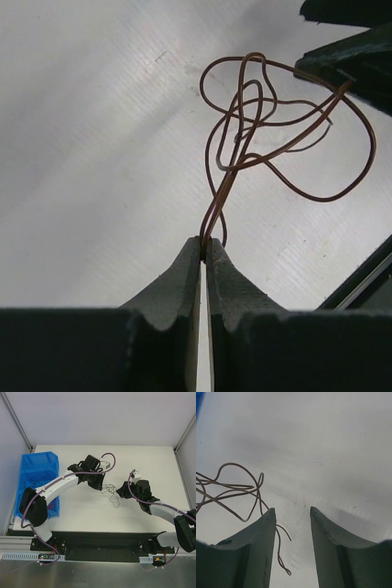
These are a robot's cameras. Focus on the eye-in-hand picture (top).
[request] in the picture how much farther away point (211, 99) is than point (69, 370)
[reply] 23.3 centimeters.
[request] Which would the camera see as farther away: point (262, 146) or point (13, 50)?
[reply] Point (262, 146).
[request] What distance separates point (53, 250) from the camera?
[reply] 26.2 centimeters.
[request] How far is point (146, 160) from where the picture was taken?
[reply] 26.3 centimeters.
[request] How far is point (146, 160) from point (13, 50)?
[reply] 10.6 centimeters.
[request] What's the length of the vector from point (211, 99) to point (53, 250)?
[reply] 15.8 centimeters.
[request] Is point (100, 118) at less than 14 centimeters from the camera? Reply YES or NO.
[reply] NO.
